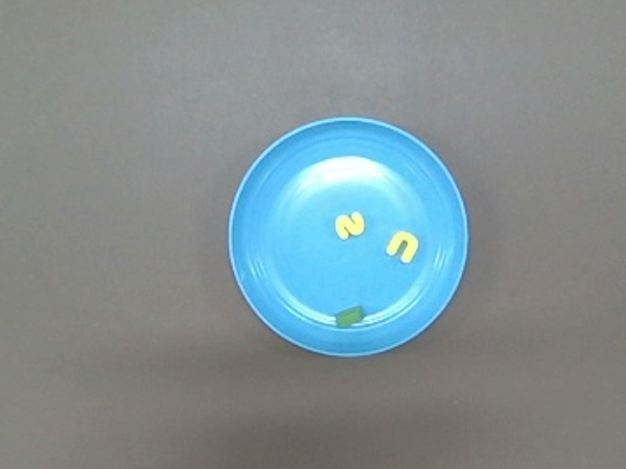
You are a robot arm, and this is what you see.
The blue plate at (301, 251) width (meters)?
It measures about 0.199 m.

